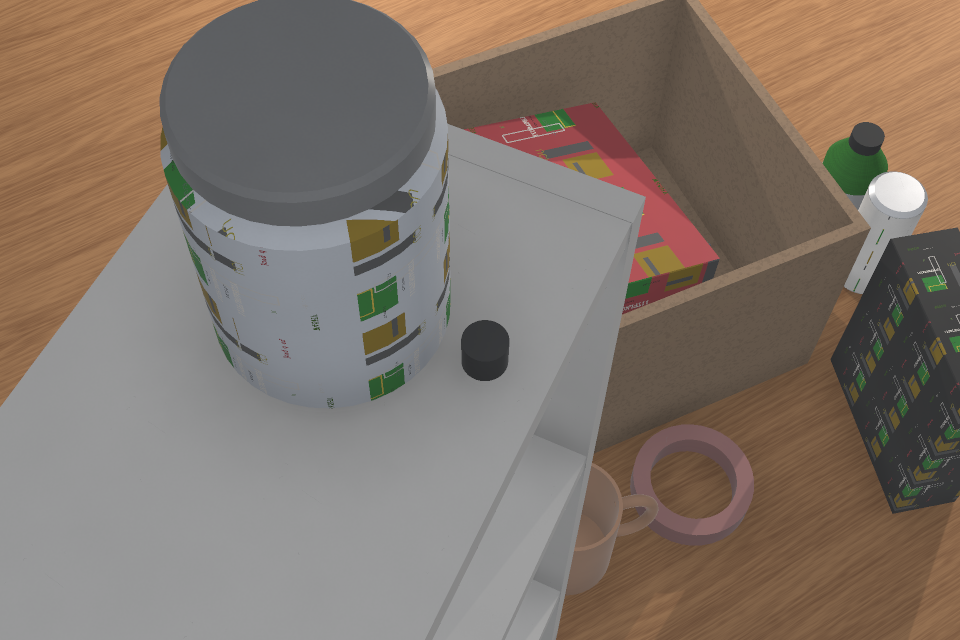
Tell me the distance from the viewpoint to the cap at pixel 485,350. Give it in inches.
17.6 inches.
How far is the can at pixel 887,219 to the box at pixel 908,369 (inches)?
6.4 inches.
How distant is the cap at pixel 485,350 from point 918,413 (inches)?
27.4 inches.
